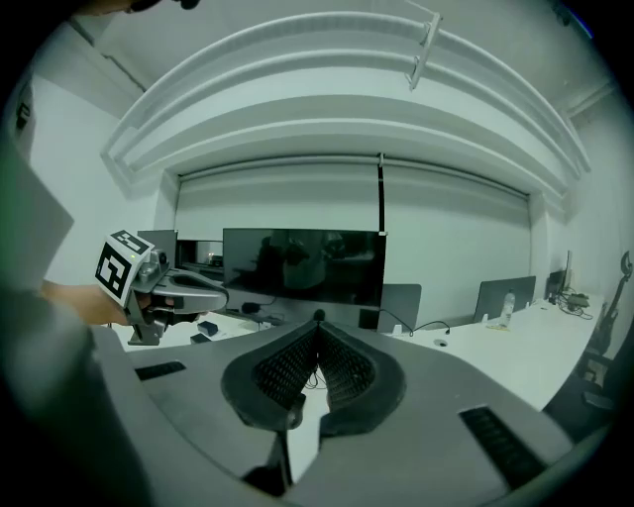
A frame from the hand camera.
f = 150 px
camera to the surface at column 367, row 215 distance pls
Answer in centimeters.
Approximately 92 cm.

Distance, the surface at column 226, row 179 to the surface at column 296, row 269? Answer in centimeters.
107 cm or so.

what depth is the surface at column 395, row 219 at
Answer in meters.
Roughly 0.90 m.

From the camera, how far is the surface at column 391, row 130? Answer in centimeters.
Maybe 69 cm.

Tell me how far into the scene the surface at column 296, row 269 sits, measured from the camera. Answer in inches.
About 21 in.

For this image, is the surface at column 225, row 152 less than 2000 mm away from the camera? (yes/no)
Yes

